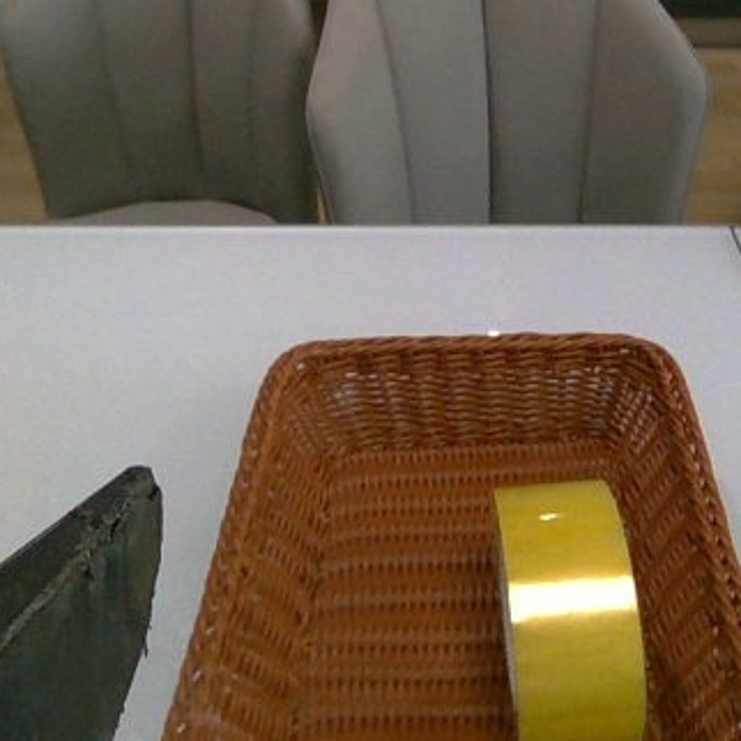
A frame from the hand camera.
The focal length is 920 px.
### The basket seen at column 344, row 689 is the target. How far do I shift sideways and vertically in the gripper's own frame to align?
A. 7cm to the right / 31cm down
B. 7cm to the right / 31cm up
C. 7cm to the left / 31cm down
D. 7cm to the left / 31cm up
C.

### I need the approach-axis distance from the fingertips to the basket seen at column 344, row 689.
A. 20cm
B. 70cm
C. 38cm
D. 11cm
A.

